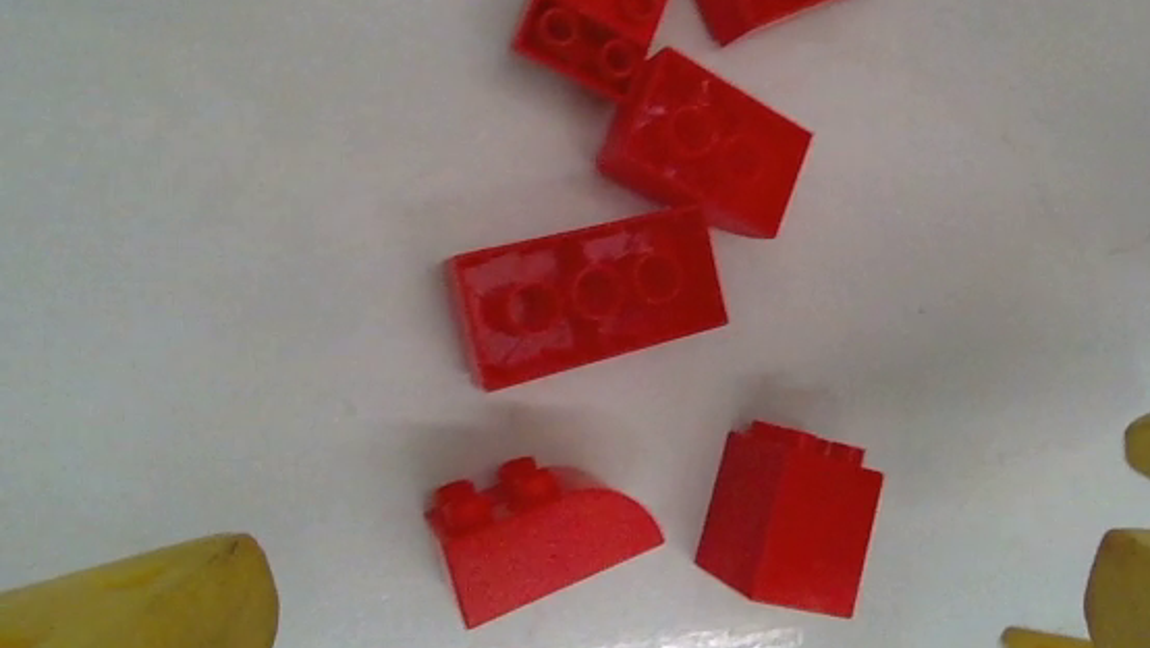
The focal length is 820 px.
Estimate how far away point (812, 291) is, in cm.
24.4
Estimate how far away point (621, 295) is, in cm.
19.7
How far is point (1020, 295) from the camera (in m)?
0.28
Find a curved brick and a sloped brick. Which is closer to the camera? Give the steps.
Curved brick: pixel (536, 536), depth ≈ 17.5 cm
Sloped brick: pixel (789, 514), depth ≈ 20.2 cm
Depths: 17.5 < 20.2
Answer: curved brick
